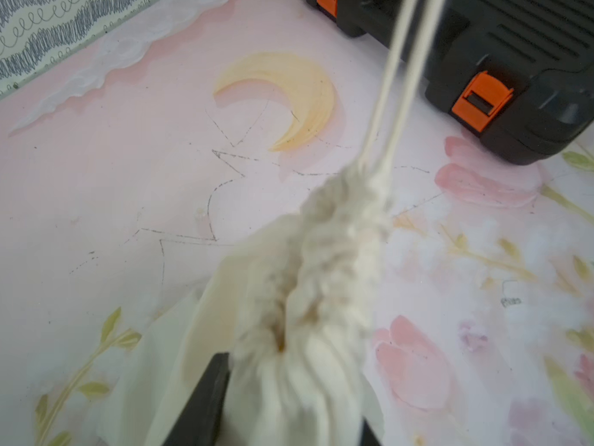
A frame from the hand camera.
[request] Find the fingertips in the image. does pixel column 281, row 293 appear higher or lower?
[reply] higher
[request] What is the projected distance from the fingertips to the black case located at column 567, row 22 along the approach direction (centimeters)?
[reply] 25.7
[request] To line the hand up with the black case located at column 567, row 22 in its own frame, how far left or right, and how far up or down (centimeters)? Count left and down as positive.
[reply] [-28.4, -10.7]
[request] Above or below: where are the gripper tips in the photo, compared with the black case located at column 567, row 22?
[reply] below
